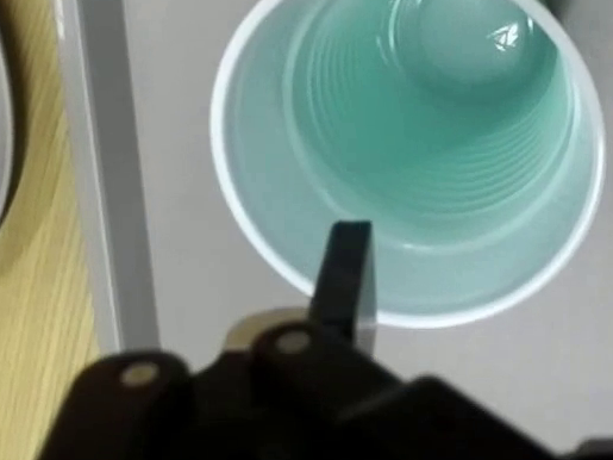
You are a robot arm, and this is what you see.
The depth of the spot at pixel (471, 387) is 36.5 cm.
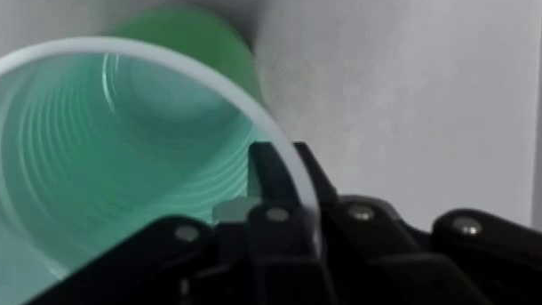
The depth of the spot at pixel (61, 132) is 20.9 cm.
